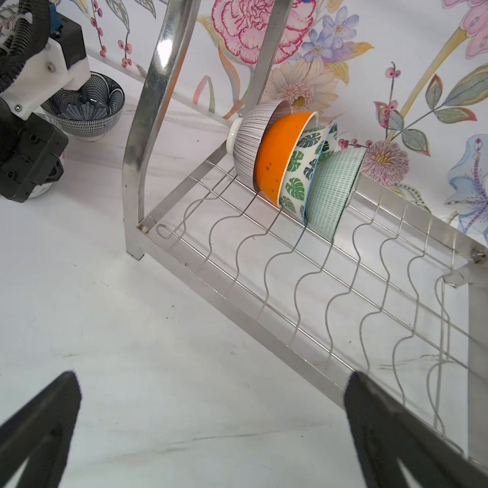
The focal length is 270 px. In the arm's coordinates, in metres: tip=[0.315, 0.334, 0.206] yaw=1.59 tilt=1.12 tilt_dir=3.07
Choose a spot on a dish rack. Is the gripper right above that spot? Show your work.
Dish rack: pixel (365, 302)
Going straight down, the gripper lands at: (169, 426)
Error right in the picture ≈ 0.245 m
Error up in the picture ≈ 0.127 m
Picture right, in the arm's axes = (cos(yaw), sin(yaw)) = (cos(1.59), sin(1.59)) = (-0.019, 1.000)
Picture up, in the arm's axes = (-sin(yaw), cos(yaw)) = (-1.000, -0.019)
Move = error right * picture right + error up * picture up = 0.245 * (-0.019, 1.000) + 0.127 * (-1.000, -0.019) = (-0.132, 0.243) m
Target = tip + move = (0.315, 0.334) + (-0.132, 0.243) = (0.183, 0.577) m
Distance to move = sqrt((-0.132)^2 + 0.243^2) = 0.277 m
Lined up (within 0.02 m)? 0.277 >= 0.02, so no
